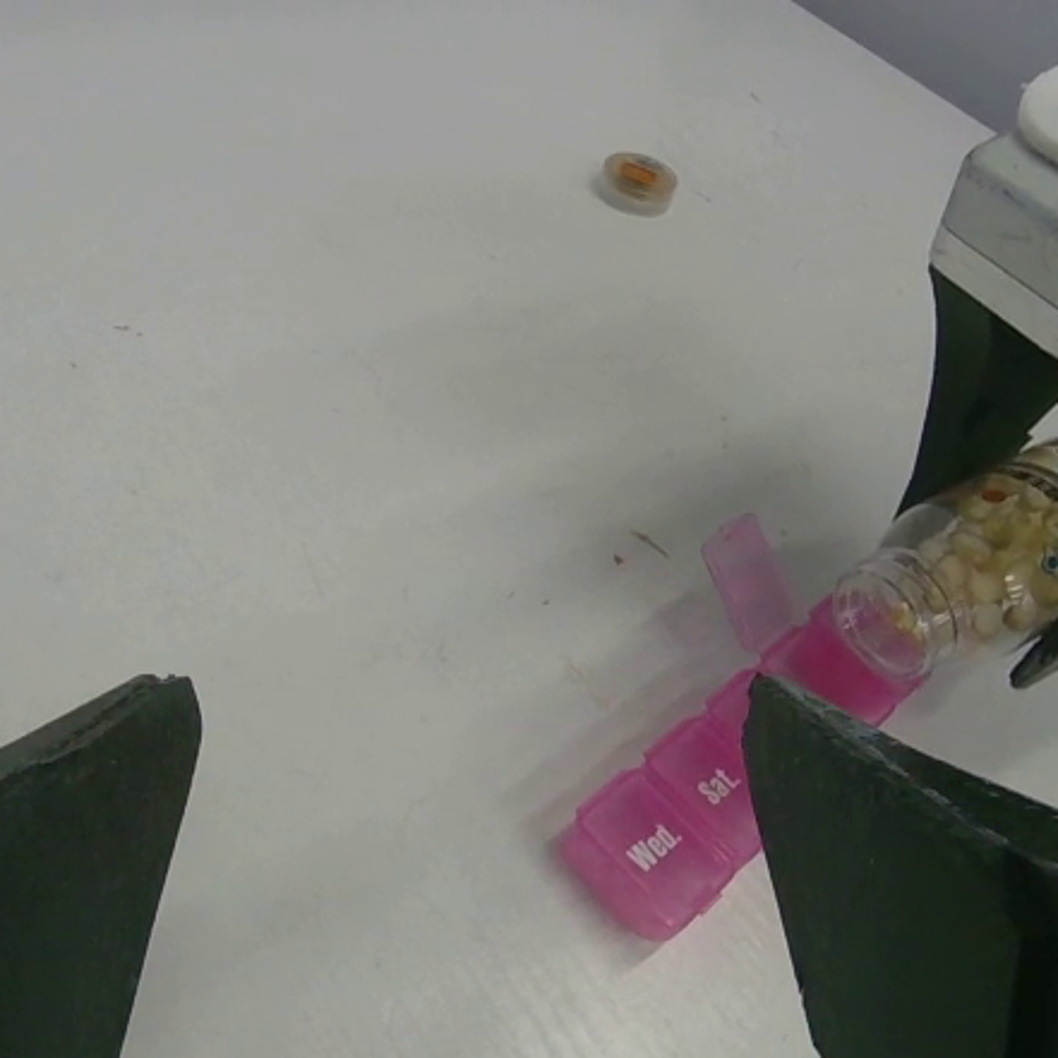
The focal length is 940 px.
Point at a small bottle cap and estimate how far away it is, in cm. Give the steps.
Pixel: (636, 181)
Edge pixels: (603, 179), (675, 188)
Size in the image = √((675 − 603)² + (188 − 179)²) = 73 px
True size ≈ 3.8 cm
Depth = focal length × true size ÷ size in the image = 940 × 3.8 ÷ 73 = 48.9 cm
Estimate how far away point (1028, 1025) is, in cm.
7.1
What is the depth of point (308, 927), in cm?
23.8
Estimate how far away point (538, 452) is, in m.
0.360
